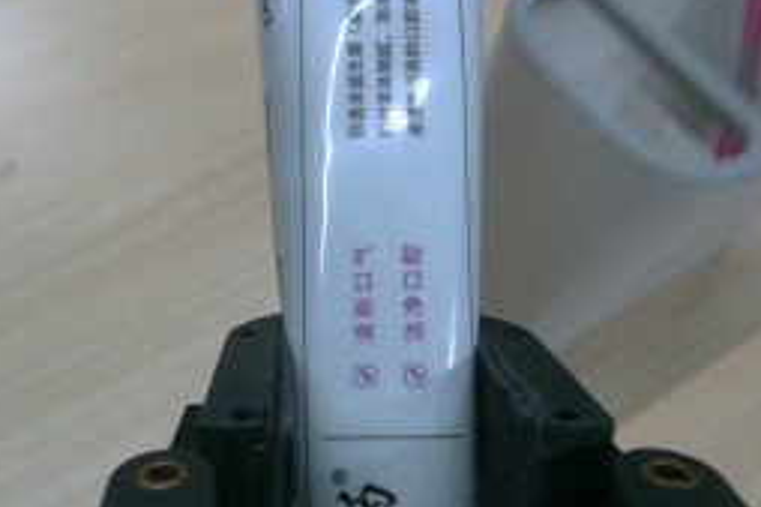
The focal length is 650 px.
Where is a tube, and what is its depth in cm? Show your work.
Pixel: (370, 25)
Edge pixels: (286, 321), (474, 321)
Apparent span = 474 − 286 = 188 px
Real span ≈ 2.6 cm
Distance from the camera = focal length × real span ÷ apparent span = 650 × 2.6 ÷ 188 = 9.0 cm
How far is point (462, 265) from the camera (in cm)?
9.1
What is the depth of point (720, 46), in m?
0.220
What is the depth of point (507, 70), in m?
0.168
